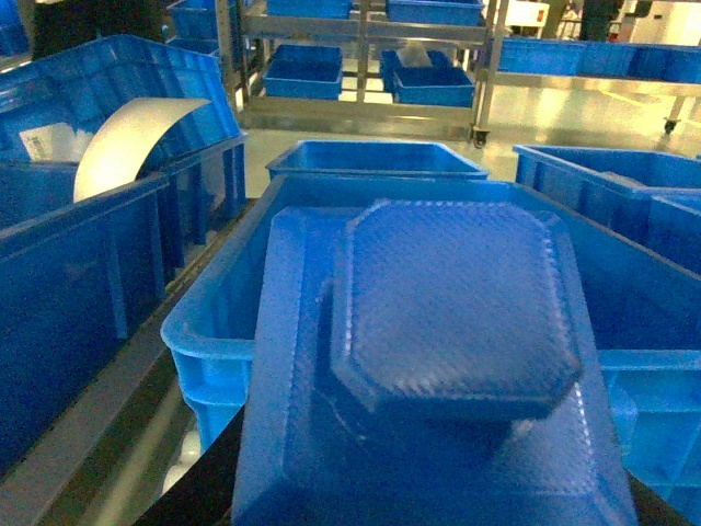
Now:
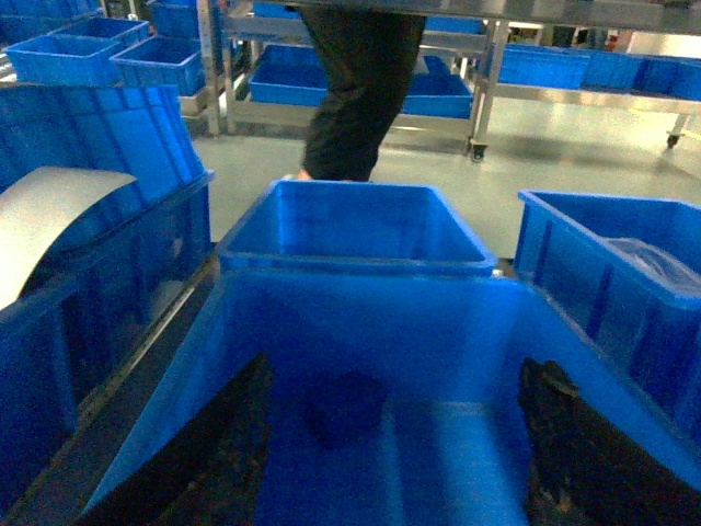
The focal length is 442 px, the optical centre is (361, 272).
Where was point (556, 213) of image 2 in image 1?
[544, 154]
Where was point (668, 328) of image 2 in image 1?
[628, 218]
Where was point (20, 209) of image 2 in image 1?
[130, 119]
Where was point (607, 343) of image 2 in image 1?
hidden
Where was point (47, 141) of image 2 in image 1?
[139, 81]
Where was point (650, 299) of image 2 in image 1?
[614, 199]
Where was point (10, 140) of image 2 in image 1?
[114, 78]
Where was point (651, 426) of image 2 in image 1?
[593, 235]
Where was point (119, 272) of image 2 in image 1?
[187, 192]
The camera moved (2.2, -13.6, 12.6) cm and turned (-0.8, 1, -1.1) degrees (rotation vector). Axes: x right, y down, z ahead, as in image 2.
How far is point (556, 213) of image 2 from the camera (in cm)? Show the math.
In image 1: (544, 154)
Lens distortion: small
Without the rotation = (544, 154) rotated by (0.8, -1, 1.1) degrees = (538, 152)
Parallax in y = 152 - 213 = -61 px
Pixels from centre = 152 - 272 = -120 px
Depth = (focal length × move down - pixels from centre × move ahead) / parallax = (442 × (-13.6) - (-120) × 12.6) / (-61) = (-6011.2 - (-1512)) / (-61) = -4499.2 / (-61) = 73.8 cm
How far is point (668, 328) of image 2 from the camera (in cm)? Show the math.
In image 1: (628, 218)
Lens distortion: small
Without the rotation = (628, 218) rotated by (0.8, -1, 1.1) degrees = (619, 217)
Parallax in y = 217 - 328 = -111 px
Pixels from centre = 217 - 272 = -55 px
Depth = (focal length × move down - pixels from centre × move ahead) / parallax = (442 × (-13.6) - (-55) × 12.6) / (-111) = (-6011.2 - (-693)) / (-111) = -5318.2 / (-111) = 47.9 cm
